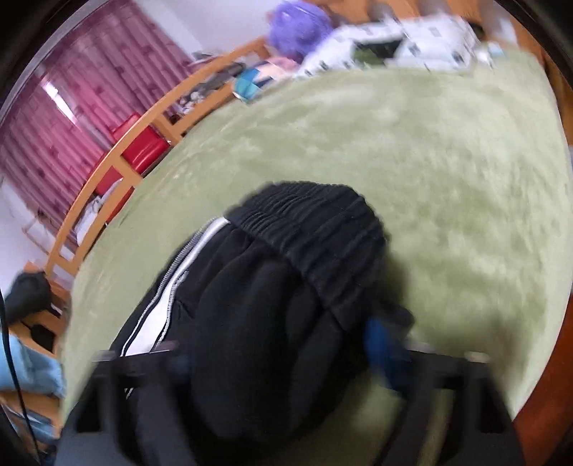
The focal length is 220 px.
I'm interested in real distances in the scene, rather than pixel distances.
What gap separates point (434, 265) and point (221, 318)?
13.5cm

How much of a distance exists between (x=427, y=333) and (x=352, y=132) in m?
0.256

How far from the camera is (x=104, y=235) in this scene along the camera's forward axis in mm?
763

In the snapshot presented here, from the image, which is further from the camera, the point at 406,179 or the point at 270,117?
the point at 270,117

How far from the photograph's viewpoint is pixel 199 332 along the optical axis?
82mm

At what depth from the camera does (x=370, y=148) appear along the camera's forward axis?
0.744 ft

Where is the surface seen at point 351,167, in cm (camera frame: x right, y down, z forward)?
(6.5, -8.3, 22.3)

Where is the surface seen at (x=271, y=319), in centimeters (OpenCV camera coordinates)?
(-0.8, 3.2, 9.0)

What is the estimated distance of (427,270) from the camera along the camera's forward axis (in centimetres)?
12.9

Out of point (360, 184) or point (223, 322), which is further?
point (360, 184)

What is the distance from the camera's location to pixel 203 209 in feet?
1.147

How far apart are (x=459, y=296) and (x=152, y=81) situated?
103.54 inches

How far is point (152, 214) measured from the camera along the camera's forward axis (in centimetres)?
50.6

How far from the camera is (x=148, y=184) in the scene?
2.473ft

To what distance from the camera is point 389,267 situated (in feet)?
0.474

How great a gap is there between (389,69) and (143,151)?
6.833 ft

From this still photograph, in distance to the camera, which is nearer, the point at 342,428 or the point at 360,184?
the point at 342,428
